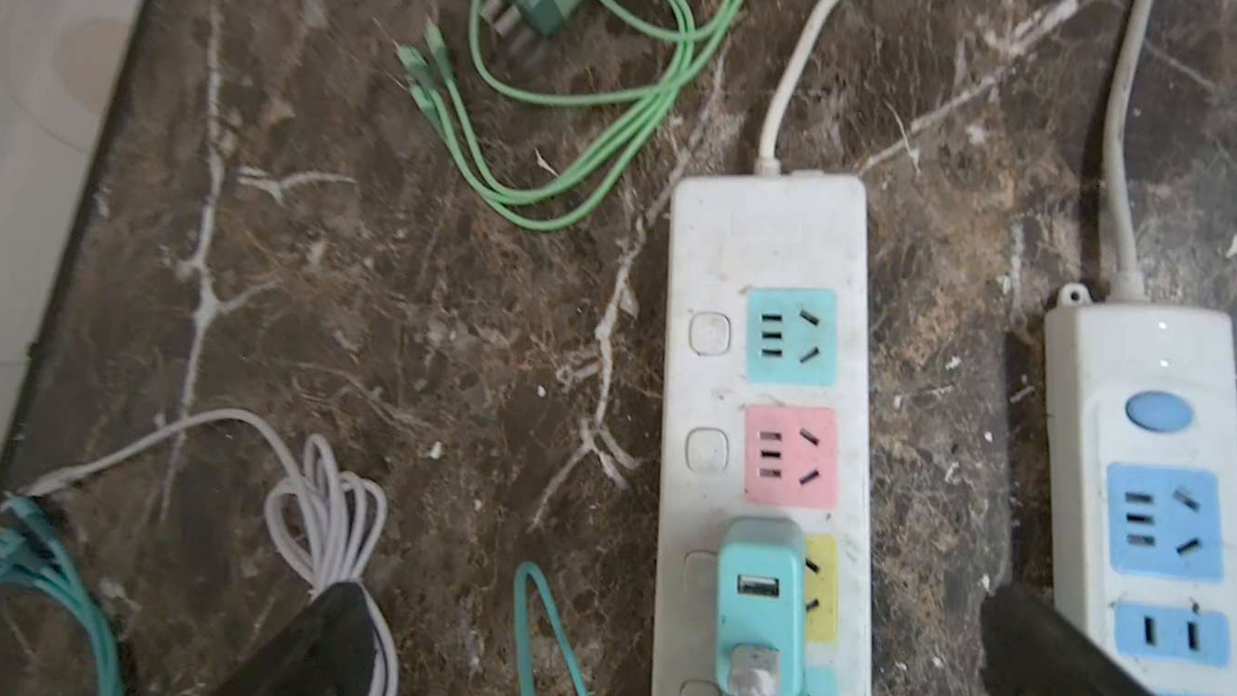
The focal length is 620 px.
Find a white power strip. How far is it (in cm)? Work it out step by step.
Location: (764, 365)
Endpoints: (661, 494), (868, 494)
Span in pixels = 868 - 661 = 207 px
Physical span ≈ 7.7 cm
Depth = focal length · physical span / span in pixels = 620 · 7.7 / 207 = 23.1 cm
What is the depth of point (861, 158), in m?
0.275
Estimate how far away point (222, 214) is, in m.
0.331
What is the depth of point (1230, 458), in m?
0.208
